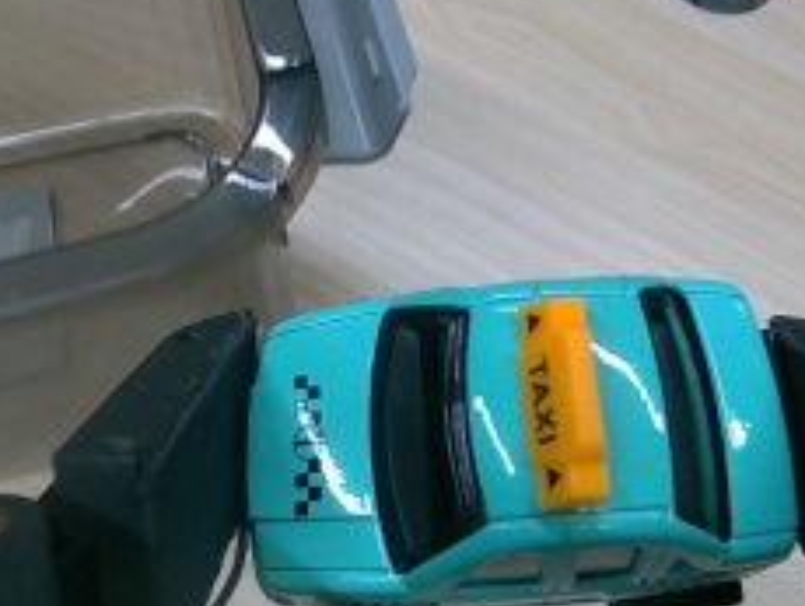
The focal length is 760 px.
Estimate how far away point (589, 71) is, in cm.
30.4
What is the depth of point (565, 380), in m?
0.067
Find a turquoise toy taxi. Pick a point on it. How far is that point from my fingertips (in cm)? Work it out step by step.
Where the fingertips would meet: at (502, 370), depth ≈ 11.2 cm
Turquoise toy taxi: at (519, 443), depth ≈ 7.1 cm
Ahead = object depth - fingertip depth = 7.1 - 11.2 = -4.1 cm
Right of the fingertips ≈ -0.2 cm
Down from the fingertips ≈ 0.4 cm
Distance = sqrt(ahead^2 + right^2 + down^2) = sqrt((-4.1)^2 + (-0.2)^2 + 0.4^2) = 4.1 cm
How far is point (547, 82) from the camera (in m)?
0.301
